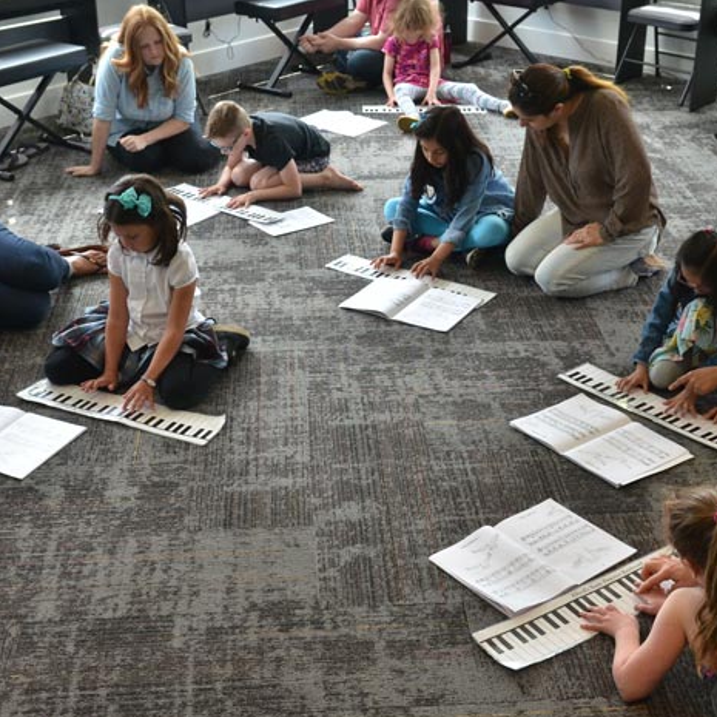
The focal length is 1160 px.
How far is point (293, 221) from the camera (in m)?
4.723
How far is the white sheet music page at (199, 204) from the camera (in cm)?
489.5
